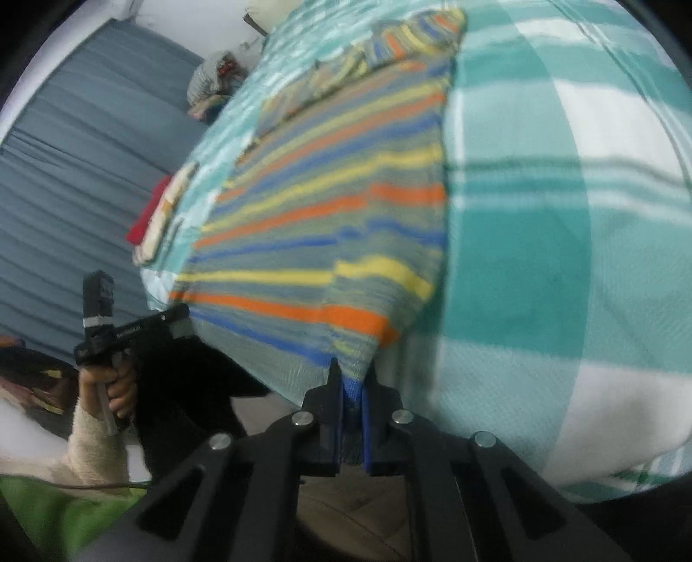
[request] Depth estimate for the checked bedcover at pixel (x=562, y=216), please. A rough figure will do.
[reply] 9 cm.
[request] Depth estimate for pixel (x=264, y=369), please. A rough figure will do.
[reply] 18 cm.
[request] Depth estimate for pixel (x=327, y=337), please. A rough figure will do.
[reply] 15 cm.
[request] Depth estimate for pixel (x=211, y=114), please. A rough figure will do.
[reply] 164 cm.
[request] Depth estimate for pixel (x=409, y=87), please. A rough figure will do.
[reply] 18 cm.
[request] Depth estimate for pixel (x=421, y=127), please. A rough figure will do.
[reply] 15 cm.
